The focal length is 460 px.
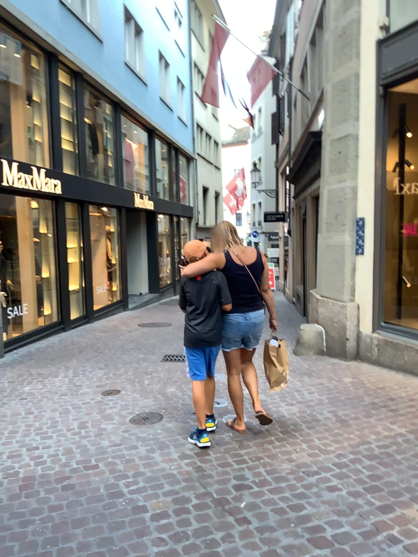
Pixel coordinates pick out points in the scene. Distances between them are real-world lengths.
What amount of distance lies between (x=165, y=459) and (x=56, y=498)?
75 centimetres

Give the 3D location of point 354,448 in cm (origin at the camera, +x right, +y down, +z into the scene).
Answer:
(101, 121, 317)

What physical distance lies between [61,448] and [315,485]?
1.79 m

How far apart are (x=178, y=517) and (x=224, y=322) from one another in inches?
54.2

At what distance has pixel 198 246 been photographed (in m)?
3.38

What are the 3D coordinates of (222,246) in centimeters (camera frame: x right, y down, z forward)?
(10, -19, 337)

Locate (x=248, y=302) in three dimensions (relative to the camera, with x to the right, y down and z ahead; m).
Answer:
(0.29, 0.22, 3.39)

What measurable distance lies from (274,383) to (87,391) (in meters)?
2.01

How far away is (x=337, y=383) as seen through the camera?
4734 millimetres

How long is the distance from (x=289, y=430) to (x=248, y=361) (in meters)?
0.62

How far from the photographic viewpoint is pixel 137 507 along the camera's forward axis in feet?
8.25

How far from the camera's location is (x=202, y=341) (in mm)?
3338

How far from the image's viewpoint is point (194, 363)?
335 centimetres

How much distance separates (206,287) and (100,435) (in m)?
1.43

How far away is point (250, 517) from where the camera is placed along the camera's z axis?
239cm

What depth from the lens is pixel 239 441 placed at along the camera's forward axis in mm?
3373

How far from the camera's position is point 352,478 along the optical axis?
2.75 meters

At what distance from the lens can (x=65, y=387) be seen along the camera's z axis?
4785 mm
